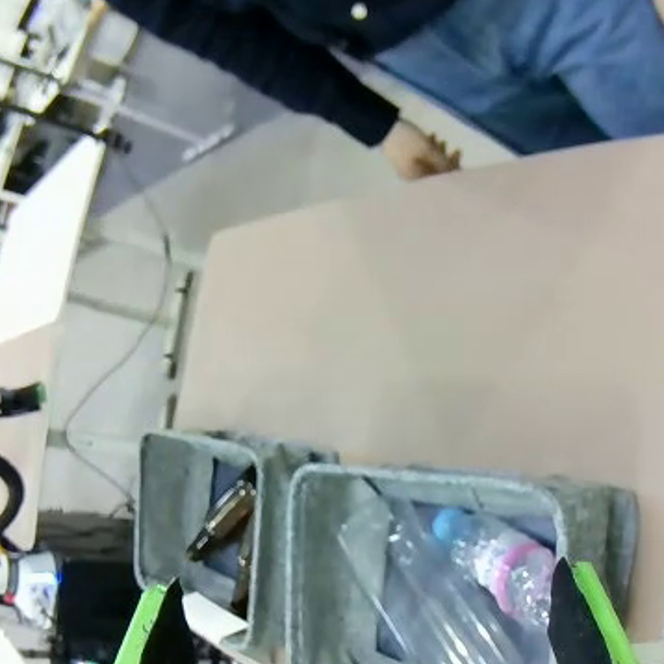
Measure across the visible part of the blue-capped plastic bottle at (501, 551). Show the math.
Physical size ~ 5.0 cm
Edge pixels: (482, 586), (514, 529)
Size in pixels = sqrt((514 - 482)**2 + (586 - 529)**2) = 65 px
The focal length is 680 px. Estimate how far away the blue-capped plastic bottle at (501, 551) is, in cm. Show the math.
Distance from the camera = focal length * physical size / size in pixels = 680 * 5.0 / 65 = 52.3 cm
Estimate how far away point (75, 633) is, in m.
1.85
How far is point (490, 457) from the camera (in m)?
0.59
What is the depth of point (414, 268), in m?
0.69
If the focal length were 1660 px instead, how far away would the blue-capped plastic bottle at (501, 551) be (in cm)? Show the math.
Distance from the camera = focal length * physical size / size in pixels = 1660 * 5.0 / 65 = 127.7 cm
